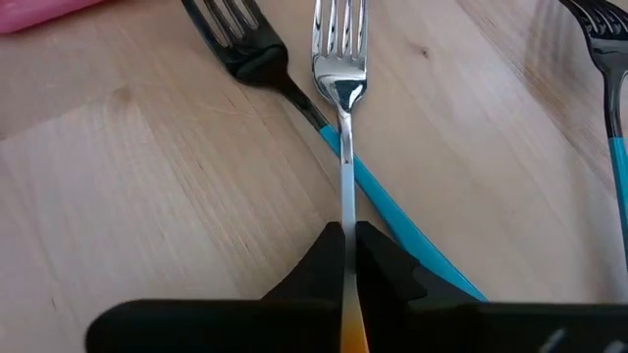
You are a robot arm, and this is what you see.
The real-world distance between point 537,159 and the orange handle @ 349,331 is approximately 9.8 cm.
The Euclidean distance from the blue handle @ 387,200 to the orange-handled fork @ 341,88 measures 4.5 cm.
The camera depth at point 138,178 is 11.1 cm.
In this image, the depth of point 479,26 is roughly 13.8 cm.
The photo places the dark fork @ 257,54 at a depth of 12.1 cm.
